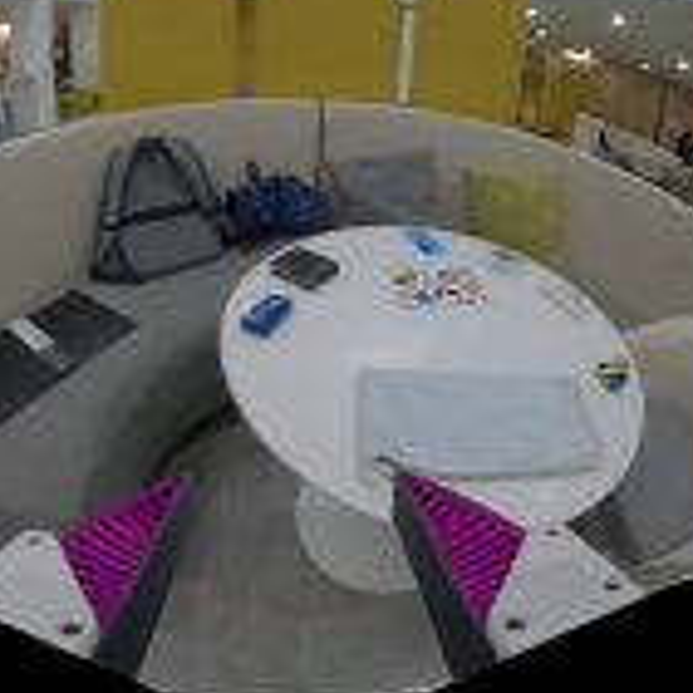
Question: Distance from camera to the round white table at (317, 380): does it exceed 1 m?
Answer: No

Question: How far away from the viewer does the pale grey towel at (484, 420) sit? Reply in plain English.
Answer: Around 0.591 m.

Question: Let me know how far beyond the curved grey sofa at (41, 351) point (390, 120) sits along the viewing direction. Reply in plain English.
Answer: The gap is 0.597 m.

Question: Is point (66, 76) nearer the camera than point (533, 312) is?
Answer: No

